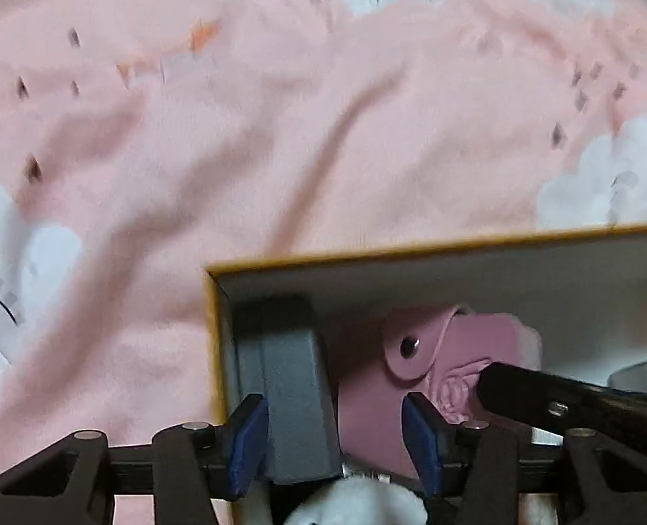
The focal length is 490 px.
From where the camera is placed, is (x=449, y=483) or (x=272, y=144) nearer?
(x=449, y=483)

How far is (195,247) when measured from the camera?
260mm

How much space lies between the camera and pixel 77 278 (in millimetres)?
231

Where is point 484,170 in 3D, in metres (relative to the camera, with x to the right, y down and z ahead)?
(0.102, -0.059, 0.300)

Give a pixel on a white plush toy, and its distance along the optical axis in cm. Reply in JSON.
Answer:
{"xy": [356, 514], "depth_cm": 18.8}

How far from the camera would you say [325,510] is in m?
0.193

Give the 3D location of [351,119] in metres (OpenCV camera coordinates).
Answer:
(0.017, -0.088, 0.294)

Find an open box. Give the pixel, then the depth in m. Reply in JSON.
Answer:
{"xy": [501, 246], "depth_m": 0.178}

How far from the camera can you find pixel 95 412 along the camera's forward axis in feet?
0.751

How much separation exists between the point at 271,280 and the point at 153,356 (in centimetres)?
10.5

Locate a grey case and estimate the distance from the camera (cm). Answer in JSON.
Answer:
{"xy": [293, 395], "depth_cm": 19.2}

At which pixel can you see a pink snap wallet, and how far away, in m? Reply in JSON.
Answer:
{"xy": [442, 356], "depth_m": 0.190}

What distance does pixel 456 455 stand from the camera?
10.1 cm

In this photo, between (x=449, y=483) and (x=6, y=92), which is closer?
(x=449, y=483)

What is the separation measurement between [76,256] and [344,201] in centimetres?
15.8

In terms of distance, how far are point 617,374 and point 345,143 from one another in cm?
21.6

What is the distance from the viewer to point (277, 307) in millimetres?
208

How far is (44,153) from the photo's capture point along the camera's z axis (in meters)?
0.261

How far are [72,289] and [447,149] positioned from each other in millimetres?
232

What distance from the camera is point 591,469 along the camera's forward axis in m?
0.074
